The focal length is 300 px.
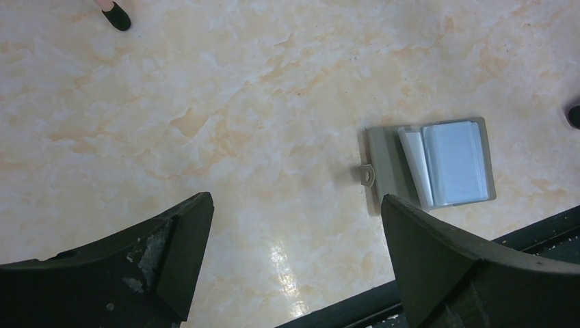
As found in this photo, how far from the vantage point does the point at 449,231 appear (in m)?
0.094

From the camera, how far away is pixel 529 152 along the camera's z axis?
1.241 ft

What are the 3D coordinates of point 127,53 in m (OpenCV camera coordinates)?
(-0.187, -0.124, 0.328)

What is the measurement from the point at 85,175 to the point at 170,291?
0.908 ft

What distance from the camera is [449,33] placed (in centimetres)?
38.0

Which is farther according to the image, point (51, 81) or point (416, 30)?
point (416, 30)

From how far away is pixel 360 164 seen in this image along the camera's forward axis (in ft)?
1.146

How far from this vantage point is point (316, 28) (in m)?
0.358

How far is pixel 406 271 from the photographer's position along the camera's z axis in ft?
0.376

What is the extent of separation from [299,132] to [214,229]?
0.472ft

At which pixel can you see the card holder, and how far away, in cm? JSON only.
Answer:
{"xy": [431, 167], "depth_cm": 34.9}

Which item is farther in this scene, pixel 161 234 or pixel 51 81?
pixel 51 81

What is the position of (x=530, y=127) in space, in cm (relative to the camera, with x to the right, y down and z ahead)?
(30.8, -4.8, 38.2)

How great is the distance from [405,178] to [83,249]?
1.036ft

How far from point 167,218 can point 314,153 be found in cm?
25.0

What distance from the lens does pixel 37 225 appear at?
0.300 meters

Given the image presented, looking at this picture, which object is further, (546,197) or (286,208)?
(546,197)

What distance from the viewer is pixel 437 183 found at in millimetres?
348
